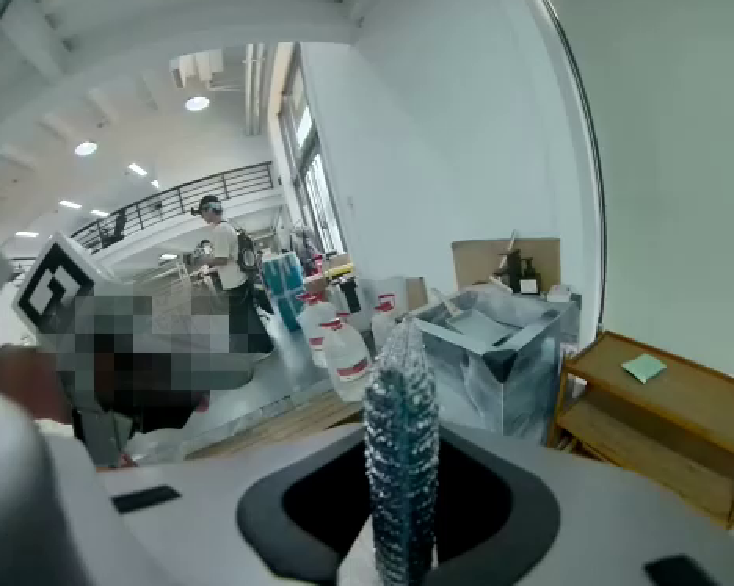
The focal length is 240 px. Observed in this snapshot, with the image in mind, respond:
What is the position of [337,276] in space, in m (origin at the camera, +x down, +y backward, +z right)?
(-0.188, -2.710, -0.332)

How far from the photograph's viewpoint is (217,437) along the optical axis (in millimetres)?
1358

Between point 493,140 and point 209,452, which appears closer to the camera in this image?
point 493,140

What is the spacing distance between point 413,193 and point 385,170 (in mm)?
372

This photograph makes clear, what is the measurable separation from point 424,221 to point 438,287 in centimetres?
42.8

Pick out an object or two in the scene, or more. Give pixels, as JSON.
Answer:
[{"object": "scrubber", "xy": [402, 433]}]

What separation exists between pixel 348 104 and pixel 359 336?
197.8cm

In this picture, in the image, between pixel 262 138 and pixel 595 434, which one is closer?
pixel 595 434

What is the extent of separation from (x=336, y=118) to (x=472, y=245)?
6.614ft

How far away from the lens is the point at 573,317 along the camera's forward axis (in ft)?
2.04

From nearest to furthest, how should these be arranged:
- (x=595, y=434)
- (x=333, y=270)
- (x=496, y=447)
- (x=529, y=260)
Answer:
(x=496, y=447) < (x=595, y=434) < (x=529, y=260) < (x=333, y=270)

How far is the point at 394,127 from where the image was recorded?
1.39 metres

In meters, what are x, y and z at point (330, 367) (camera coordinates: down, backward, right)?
(0.444, -1.387, -0.229)

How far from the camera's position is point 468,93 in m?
0.83

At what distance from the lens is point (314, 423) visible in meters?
1.30

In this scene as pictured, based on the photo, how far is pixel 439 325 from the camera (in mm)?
948

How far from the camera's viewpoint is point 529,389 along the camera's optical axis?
540 mm

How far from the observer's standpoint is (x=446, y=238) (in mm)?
1268
